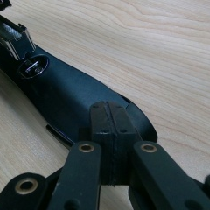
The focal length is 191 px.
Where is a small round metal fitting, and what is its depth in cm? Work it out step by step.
Pixel: (31, 66)
Endpoints: (18, 74), (48, 59)
Size in the image = sqrt((48 - 18)^2 + (74 - 59)^2) = 34 px
True size ≈ 2.7 cm
Depth = focal length * true size / size in the image = 191 * 2.7 / 34 = 15.2 cm
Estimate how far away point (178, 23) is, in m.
0.183
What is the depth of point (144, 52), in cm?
16.8
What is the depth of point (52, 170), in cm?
12.0
